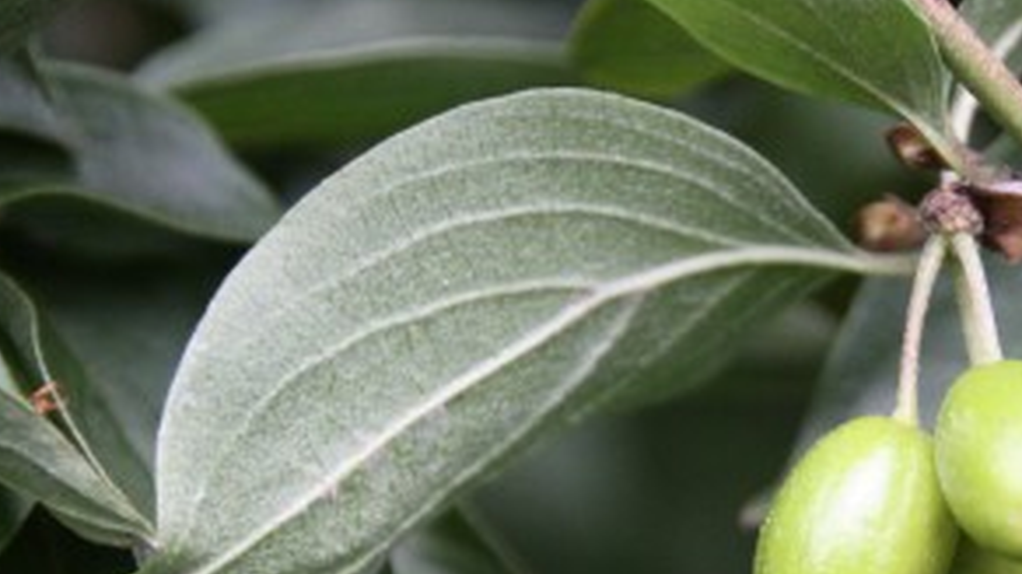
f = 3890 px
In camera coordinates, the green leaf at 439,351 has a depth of 24.1 centimeters.
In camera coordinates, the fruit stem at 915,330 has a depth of 23.8 centimeters.
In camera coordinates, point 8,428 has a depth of 23.2 centimeters.
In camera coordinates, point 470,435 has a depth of 24.6 centimeters.
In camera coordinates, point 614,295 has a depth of 24.9 centimeters.
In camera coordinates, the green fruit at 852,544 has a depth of 23.1 centimeters.
